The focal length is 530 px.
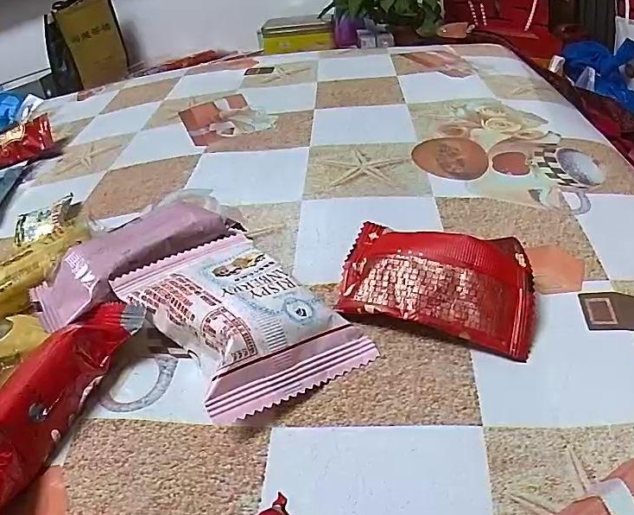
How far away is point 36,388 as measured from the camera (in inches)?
5.61

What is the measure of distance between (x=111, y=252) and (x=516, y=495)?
16.3 cm

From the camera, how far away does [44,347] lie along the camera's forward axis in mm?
158

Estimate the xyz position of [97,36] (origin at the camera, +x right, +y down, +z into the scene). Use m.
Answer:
(-0.603, -0.691, 1.398)

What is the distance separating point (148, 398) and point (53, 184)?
0.218 meters

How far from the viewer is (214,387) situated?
14.2 cm

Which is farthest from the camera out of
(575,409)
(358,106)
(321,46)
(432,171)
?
(321,46)

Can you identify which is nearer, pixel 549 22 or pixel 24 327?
pixel 24 327

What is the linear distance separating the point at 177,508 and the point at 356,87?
0.333m

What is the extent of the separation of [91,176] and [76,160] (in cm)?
4.5

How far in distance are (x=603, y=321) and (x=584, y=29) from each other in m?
1.458

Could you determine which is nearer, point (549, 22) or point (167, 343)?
point (167, 343)

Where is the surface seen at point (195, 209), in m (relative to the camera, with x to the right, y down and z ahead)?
(-0.050, -0.021, 0.223)

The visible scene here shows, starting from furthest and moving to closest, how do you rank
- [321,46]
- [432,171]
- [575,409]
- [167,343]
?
[321,46]
[432,171]
[167,343]
[575,409]

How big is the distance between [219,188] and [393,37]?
3.772 ft

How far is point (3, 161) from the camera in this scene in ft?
1.152

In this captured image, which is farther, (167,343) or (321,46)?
(321,46)

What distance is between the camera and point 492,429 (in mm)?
141

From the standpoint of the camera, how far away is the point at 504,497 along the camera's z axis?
122 mm

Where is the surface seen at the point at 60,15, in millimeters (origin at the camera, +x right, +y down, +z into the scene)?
(-667, -727, 1276)

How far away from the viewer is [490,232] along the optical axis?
219 millimetres

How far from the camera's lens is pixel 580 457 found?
12.9 cm

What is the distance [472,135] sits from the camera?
301 millimetres
